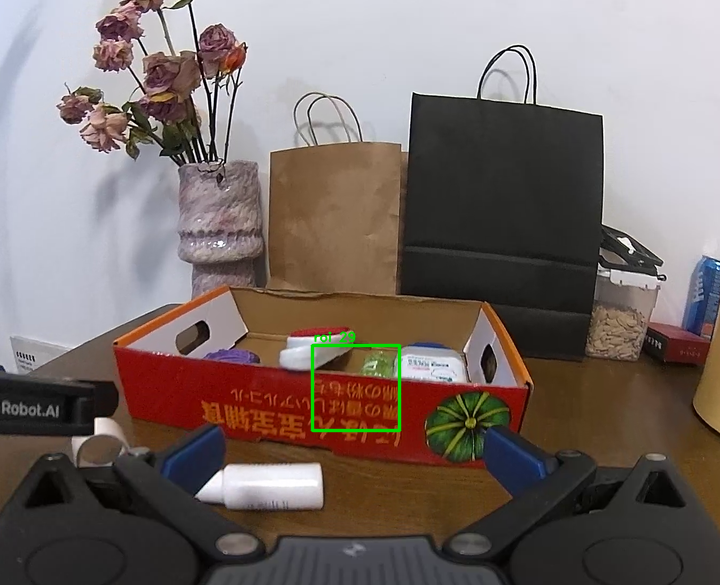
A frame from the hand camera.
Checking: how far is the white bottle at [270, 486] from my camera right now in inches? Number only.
8.1
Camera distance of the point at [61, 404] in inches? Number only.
4.1
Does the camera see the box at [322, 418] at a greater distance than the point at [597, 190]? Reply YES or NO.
NO.
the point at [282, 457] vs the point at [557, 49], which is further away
point at [557, 49]
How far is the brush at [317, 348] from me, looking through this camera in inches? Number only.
10.5
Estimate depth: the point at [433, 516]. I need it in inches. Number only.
8.5
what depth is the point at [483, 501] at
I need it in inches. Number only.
9.0
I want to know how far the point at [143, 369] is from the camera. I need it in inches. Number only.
11.3
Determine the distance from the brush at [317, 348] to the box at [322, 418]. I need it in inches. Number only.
2.0
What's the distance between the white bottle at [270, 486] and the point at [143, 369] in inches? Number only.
6.1
